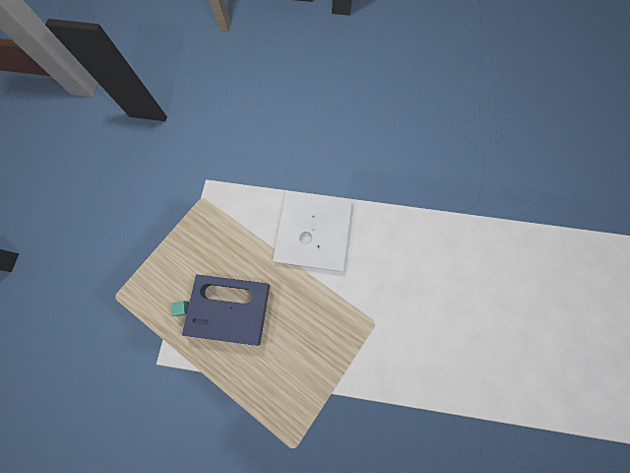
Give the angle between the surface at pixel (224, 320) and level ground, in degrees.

0

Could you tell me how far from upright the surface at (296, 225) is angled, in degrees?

90

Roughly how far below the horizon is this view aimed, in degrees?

74

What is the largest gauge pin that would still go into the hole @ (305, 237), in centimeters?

4

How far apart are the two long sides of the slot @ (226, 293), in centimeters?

4

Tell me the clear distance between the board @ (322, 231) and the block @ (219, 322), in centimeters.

6

